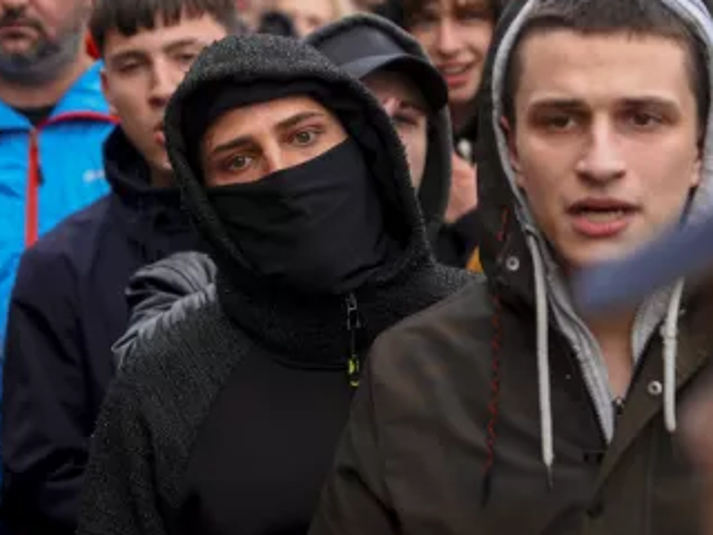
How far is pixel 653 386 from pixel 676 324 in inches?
4.5

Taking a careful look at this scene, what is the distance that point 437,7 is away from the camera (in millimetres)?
6353

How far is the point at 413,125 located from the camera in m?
5.14

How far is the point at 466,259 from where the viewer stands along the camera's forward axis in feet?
18.2

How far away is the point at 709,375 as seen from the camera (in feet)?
10.4

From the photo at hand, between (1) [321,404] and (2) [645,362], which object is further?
(1) [321,404]

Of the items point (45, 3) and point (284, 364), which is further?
point (45, 3)

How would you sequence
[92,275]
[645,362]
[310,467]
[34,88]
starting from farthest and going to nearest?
[34,88]
[92,275]
[310,467]
[645,362]

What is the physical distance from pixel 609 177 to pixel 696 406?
421 mm

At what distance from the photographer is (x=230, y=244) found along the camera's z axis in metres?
4.05

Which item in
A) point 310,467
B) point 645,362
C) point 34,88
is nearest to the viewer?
point 645,362

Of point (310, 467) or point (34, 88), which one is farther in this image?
point (34, 88)

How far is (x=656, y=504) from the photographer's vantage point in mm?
3069

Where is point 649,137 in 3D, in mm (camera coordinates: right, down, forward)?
(481, -214, 3350)

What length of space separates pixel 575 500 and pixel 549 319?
306 mm

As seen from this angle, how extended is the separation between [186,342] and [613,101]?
1.08 meters

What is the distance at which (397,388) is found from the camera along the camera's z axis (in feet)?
10.6

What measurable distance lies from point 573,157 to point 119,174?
207cm

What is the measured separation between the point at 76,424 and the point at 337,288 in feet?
3.66

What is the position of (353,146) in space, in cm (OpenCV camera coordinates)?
(-1, -25, 417)

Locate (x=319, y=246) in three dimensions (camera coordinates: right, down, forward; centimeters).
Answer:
(-7, -4, 401)

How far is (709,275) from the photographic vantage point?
1.55 metres

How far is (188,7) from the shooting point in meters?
5.56
